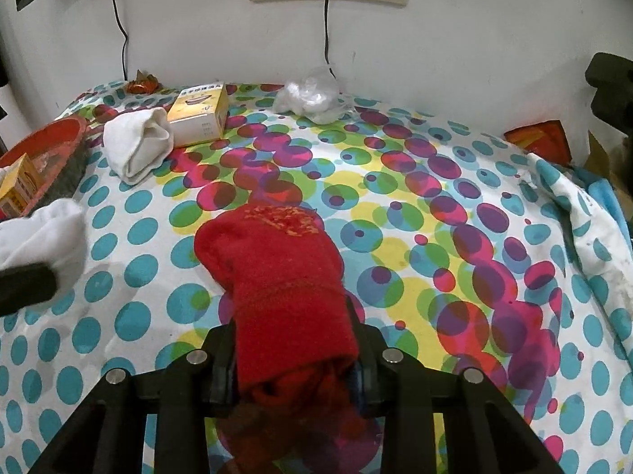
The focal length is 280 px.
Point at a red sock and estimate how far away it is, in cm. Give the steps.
Location: (278, 266)
Opposite edges: (235, 324), (344, 288)
Apparent size = sqrt((344 - 235)^2 + (324 - 288)^2) = 115 px
Actual size: about 3.7 cm
Distance from the camera = focal length * actual size / apparent size = 280 * 3.7 / 115 = 9.0 cm
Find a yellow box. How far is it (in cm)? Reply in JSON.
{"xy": [199, 112], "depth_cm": 21.7}
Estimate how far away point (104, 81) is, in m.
0.41
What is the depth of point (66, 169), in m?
0.19
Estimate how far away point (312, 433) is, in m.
0.09
